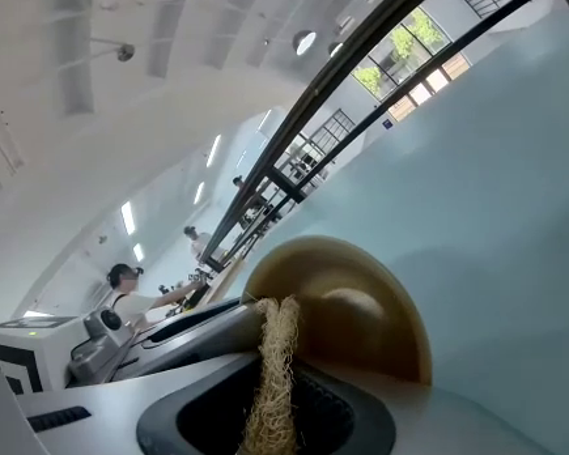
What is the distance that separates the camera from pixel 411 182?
24.7cm

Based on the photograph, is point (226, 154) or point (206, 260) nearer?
point (206, 260)

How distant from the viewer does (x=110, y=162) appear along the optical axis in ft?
7.43

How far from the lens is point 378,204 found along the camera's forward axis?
0.28 m

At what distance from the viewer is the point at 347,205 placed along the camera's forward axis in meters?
0.38

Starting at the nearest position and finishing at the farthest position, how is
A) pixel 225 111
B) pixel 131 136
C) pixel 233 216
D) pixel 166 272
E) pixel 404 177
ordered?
1. pixel 404 177
2. pixel 233 216
3. pixel 131 136
4. pixel 225 111
5. pixel 166 272

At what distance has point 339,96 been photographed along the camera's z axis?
6.08m

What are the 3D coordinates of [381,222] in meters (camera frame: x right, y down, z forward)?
(0.124, -0.008, 0.243)

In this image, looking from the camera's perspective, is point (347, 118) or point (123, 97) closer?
point (123, 97)

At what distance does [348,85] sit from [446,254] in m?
7.58

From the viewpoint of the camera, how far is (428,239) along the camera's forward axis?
0.16 m

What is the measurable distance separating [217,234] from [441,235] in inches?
64.49

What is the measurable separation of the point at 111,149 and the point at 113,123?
385mm

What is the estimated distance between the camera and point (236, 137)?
5689mm

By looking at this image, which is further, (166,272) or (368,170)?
(166,272)

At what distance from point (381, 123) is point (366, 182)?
293.01 inches

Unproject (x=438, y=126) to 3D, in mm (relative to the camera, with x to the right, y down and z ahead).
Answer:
(262, -180, 281)

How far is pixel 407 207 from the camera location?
0.716ft

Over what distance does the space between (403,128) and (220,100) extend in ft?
14.18

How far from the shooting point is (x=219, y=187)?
643.0cm

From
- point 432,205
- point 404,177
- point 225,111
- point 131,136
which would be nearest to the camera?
point 432,205

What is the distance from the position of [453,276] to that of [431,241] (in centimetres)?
4.7

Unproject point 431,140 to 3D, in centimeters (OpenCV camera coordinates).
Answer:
(23.4, -14.6, 27.4)
